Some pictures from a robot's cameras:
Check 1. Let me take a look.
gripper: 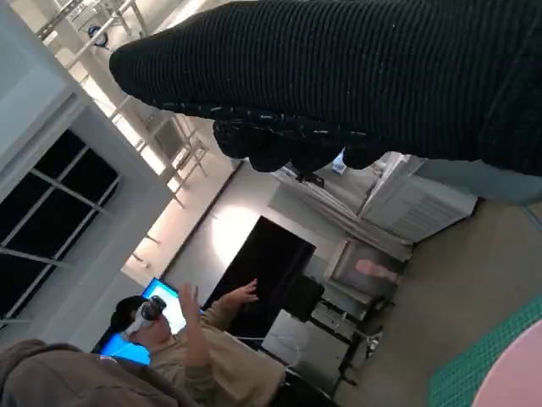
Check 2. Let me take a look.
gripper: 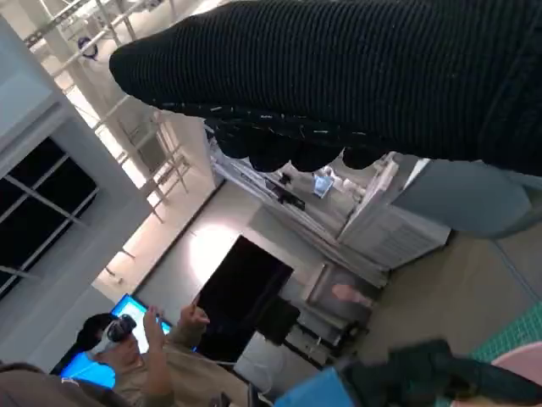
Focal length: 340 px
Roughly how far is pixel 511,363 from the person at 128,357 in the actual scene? 121.7 cm.
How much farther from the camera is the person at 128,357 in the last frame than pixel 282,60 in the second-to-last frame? 114.1 cm.
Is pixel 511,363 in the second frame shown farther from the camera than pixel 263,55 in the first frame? Yes.
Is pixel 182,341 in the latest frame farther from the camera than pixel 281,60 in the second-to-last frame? Yes.
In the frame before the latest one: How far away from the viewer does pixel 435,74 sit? 6.0 cm.
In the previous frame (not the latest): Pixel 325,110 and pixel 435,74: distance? 2.1 cm.
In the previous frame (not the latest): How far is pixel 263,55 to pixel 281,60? 0.4 cm.
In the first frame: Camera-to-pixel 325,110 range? 7.1 cm.
